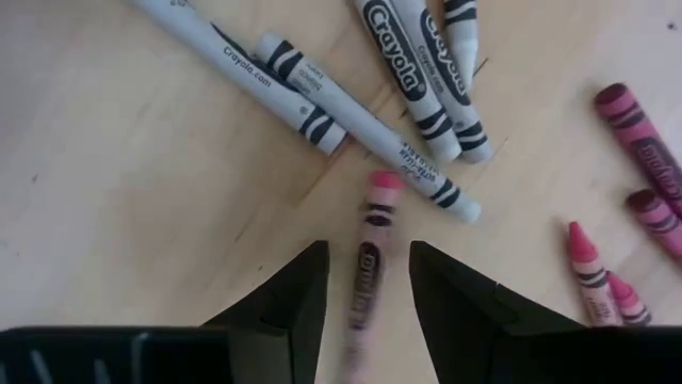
Sideways distance, fingertips to the pink crayon at (656,218)?
A) right: 97 millimeters
B) left: 97 millimeters
=> A
The pink-red crayon at (619,108) is the target. How far do I shift sideways and vertically to align?
A) left: 77 millimeters / up: 43 millimeters
B) right: 77 millimeters / up: 43 millimeters
C) right: 77 millimeters / down: 43 millimeters
D) left: 77 millimeters / down: 43 millimeters
=> B
Where along the depth axis is the pink crayon at (656,218), counting from the camera?
A) 413 millimeters
B) 116 millimeters
C) 219 millimeters
D) 62 millimeters
=> B
